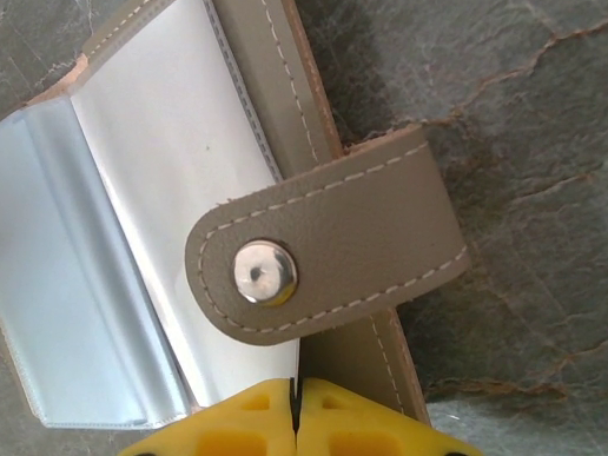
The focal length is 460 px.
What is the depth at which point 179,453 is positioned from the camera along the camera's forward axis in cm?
6.4

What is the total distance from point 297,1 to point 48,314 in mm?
118

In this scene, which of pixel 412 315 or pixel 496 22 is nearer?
pixel 496 22

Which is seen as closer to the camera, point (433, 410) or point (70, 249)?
point (433, 410)

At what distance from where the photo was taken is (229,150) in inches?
3.62

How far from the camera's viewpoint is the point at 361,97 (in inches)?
3.51

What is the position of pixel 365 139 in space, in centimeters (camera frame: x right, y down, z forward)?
(1.2, -1.7, 9.1)

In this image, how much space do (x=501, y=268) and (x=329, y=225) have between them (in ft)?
0.124

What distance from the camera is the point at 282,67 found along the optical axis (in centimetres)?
8.2

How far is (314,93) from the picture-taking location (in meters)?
0.081

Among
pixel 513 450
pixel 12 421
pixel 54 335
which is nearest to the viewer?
pixel 513 450

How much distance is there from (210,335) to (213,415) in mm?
40

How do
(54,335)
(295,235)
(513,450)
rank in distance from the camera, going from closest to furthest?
(295,235), (513,450), (54,335)

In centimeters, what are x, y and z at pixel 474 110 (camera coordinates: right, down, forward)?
(3.0, -2.0, 8.0)

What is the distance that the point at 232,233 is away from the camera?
69 mm

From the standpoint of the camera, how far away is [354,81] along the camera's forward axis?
8.9 cm

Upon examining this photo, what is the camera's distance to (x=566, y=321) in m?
0.082

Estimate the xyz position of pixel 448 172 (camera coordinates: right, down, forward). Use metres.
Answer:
(0.027, -0.010, 0.085)

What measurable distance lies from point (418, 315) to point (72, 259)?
96 millimetres

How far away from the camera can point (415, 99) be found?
84mm

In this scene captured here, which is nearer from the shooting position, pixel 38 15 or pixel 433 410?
pixel 433 410

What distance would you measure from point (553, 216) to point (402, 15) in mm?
44
